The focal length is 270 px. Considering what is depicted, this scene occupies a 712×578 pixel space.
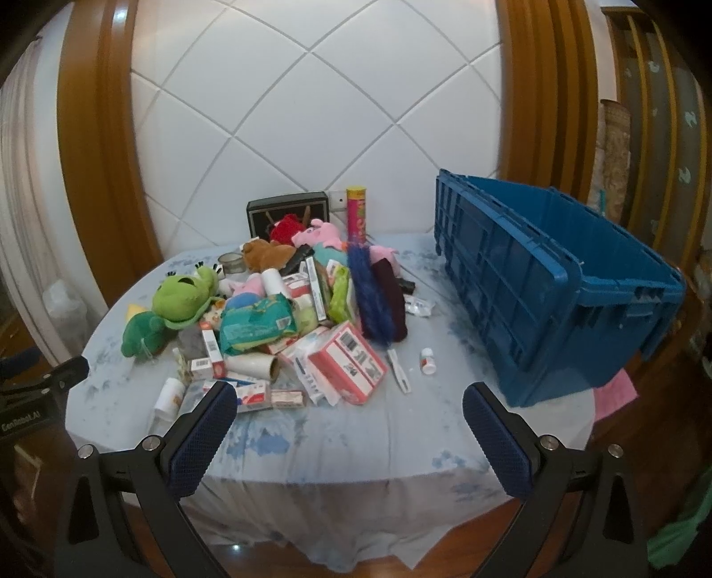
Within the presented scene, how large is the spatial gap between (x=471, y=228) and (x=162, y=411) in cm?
67.2

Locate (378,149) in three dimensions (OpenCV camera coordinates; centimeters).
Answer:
(9.9, -56.5, 89.0)

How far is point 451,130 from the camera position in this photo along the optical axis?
0.846 m

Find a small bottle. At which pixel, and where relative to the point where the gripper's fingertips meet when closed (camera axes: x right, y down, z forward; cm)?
[428, 360], offset (14.7, 7.3, 37.5)

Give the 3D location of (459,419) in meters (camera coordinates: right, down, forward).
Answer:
(0.186, 0.201, 0.417)

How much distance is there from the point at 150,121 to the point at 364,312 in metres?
1.124

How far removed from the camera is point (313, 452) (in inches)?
15.06

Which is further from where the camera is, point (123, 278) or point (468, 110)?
point (123, 278)

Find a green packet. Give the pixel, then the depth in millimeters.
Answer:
(257, 321), 466 millimeters

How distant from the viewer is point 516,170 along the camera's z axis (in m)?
0.832

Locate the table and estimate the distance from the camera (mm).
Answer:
(356, 445), 393 mm

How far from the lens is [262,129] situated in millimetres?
810

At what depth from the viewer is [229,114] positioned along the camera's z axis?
754 millimetres

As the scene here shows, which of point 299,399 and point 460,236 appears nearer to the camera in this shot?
point 299,399

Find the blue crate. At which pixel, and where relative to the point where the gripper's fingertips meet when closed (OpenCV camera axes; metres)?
[547,284], offset (0.230, -0.058, 0.134)

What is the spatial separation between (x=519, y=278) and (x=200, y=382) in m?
0.592

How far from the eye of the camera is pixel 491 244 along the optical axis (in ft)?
1.316

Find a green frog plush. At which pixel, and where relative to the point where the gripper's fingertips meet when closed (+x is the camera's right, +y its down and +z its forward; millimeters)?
[177,297], offset (-375, -49, 380)

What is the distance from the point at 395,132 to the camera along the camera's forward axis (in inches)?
33.65

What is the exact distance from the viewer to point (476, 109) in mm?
786

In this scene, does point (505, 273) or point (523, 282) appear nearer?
point (523, 282)

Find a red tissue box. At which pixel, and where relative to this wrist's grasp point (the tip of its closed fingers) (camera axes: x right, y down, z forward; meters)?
(347, 366), offset (-0.006, 0.064, 0.299)

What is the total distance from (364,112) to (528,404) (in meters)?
0.995
